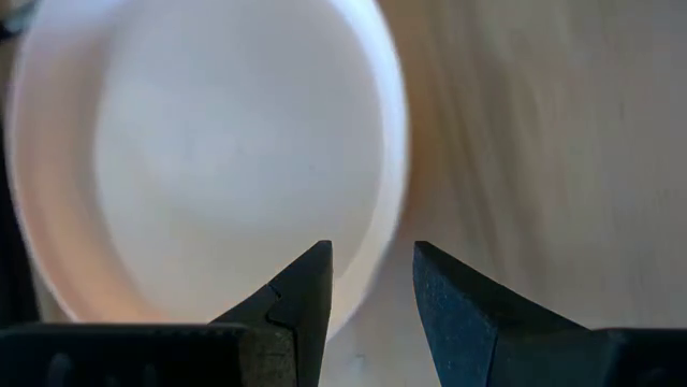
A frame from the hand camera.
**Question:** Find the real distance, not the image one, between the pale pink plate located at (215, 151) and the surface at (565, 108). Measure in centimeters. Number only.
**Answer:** 13.5

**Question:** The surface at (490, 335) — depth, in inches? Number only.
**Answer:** 2.4

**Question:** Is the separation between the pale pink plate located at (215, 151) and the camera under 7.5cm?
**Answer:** No

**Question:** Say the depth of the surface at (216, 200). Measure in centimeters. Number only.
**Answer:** 15.4

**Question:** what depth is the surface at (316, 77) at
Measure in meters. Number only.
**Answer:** 0.136

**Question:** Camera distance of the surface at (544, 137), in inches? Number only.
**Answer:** 4.4

